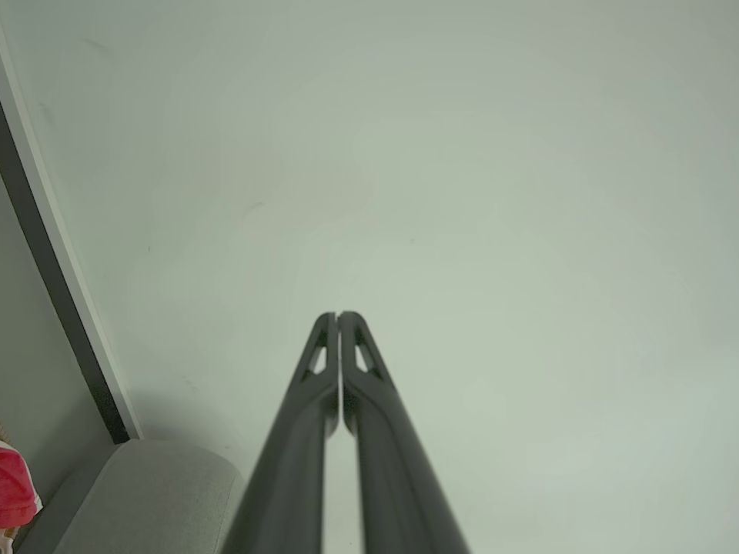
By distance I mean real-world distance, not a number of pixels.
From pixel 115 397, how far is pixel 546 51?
3.092 feet

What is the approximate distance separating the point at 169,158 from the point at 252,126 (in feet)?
0.432

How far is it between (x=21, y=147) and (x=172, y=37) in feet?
0.907

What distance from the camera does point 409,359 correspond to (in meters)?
0.717

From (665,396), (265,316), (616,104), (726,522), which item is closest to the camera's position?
(616,104)

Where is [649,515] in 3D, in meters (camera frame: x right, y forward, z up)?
(0.720, 0.971, -0.615)

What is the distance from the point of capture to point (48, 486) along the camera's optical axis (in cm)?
57.3

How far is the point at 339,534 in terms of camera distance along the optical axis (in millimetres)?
952

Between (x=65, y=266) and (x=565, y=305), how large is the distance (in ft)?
2.798

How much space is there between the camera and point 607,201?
1.949 feet

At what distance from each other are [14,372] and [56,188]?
301mm

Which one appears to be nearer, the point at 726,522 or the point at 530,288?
the point at 530,288

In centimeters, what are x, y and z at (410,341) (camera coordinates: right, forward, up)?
(7.5, 69.8, -11.9)

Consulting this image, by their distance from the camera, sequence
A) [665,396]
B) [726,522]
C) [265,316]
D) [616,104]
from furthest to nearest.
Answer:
[726,522] > [665,396] > [265,316] > [616,104]

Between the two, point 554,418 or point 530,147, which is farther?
point 554,418

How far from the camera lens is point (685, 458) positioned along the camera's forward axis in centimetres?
87.1

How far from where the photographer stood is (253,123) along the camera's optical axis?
506 mm

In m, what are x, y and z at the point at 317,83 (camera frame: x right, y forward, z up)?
(-0.068, 0.491, 0.252)

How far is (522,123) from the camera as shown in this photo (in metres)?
0.535

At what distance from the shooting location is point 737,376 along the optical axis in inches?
30.01

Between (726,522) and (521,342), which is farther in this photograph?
(726,522)

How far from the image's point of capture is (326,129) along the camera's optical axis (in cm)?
51.8

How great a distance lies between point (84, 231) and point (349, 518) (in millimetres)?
882
